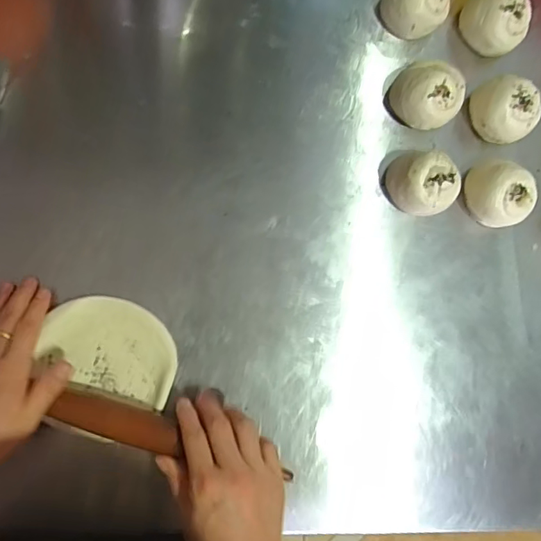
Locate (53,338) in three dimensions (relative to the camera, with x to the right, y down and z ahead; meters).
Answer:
(-0.198, 0.062, 0.466)

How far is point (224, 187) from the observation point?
0.520 meters

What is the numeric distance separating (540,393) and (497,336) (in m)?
0.075

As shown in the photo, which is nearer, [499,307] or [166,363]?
[166,363]

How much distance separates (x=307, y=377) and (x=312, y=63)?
0.328 metres

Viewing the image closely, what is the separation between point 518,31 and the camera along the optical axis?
535 mm

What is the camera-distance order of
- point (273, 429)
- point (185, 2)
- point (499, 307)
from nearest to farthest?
point (273, 429), point (499, 307), point (185, 2)

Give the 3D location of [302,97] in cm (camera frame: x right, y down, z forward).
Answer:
(3.3, -18.2, 53.9)

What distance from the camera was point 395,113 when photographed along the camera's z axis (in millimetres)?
536

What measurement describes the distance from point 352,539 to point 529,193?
1.034 m

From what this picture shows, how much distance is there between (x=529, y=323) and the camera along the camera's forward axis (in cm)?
54.6

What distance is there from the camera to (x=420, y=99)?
508 mm

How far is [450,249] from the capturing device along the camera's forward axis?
54.5 centimetres

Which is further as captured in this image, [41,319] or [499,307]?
[499,307]

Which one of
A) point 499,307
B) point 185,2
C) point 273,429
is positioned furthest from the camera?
point 185,2

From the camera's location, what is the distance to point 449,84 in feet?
1.677

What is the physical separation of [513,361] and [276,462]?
282 millimetres

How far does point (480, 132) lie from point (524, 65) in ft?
0.411

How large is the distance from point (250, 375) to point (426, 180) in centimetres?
25.5

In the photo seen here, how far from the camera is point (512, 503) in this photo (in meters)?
0.514

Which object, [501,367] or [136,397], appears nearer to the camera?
[136,397]

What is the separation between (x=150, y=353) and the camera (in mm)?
478

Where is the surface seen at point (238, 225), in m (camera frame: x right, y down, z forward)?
(-0.033, -0.045, 0.516)
